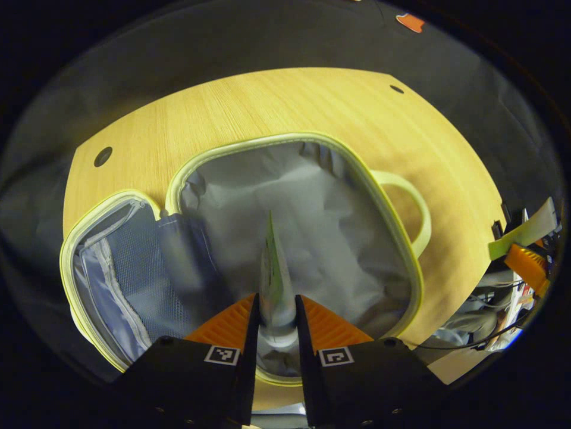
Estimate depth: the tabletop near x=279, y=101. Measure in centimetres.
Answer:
33.1 cm.
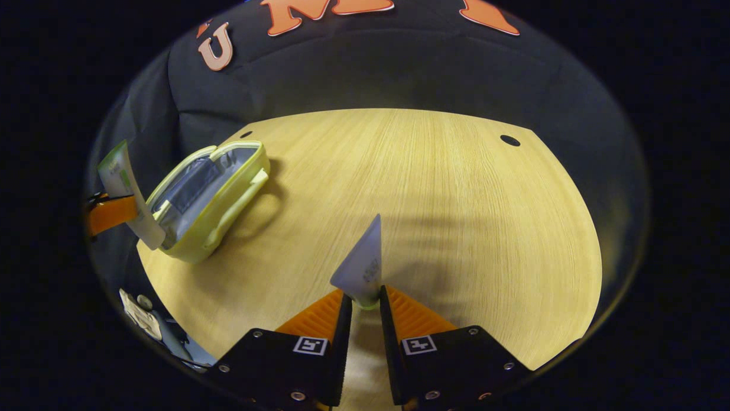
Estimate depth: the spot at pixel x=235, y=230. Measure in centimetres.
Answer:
25.8 cm.
